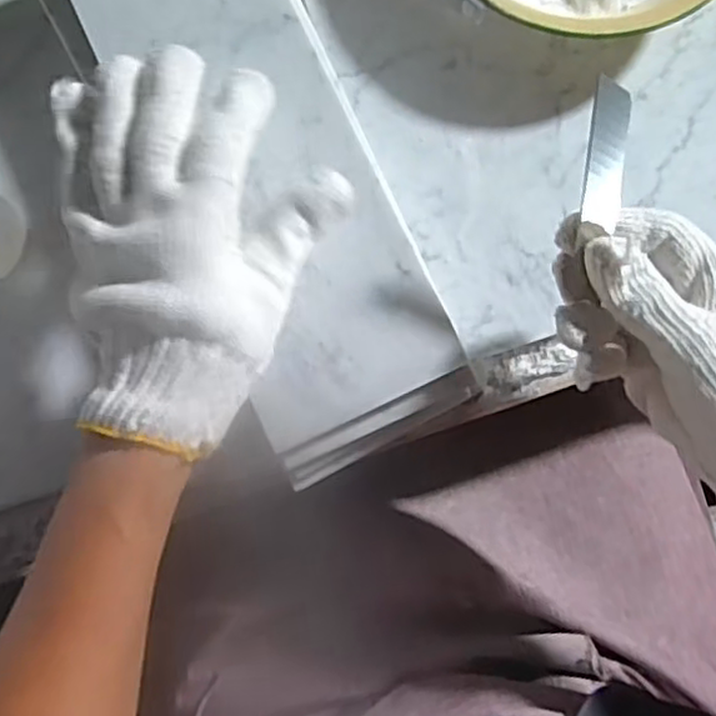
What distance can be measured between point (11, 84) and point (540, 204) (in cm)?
31.3

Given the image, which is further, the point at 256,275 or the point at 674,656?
the point at 674,656

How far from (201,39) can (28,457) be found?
244mm

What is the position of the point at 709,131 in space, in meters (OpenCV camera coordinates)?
(0.200, -0.128, 0.404)

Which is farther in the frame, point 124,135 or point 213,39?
point 213,39

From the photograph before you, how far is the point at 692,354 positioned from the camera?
0.973 ft

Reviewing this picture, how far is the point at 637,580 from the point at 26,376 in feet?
1.225

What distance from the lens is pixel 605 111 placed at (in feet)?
0.953

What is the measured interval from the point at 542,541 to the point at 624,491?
64 millimetres

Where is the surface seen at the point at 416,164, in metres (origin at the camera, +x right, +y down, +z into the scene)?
(0.033, -0.109, 0.409)

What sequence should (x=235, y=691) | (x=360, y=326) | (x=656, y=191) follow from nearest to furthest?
(x=360, y=326) → (x=656, y=191) → (x=235, y=691)

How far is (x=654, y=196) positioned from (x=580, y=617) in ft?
0.812

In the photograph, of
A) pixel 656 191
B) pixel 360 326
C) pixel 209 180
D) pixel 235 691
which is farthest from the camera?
pixel 235 691

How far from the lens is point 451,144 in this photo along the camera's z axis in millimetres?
411

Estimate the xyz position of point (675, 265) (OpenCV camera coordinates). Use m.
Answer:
(0.139, -0.041, 0.319)

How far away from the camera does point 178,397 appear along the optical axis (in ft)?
1.013

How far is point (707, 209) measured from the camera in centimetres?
40.5

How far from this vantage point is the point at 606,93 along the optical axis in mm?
288

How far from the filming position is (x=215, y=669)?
48.2 centimetres

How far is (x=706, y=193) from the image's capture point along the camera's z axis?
40.5cm

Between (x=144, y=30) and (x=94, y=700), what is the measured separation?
0.997 ft

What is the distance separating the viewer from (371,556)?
481 millimetres
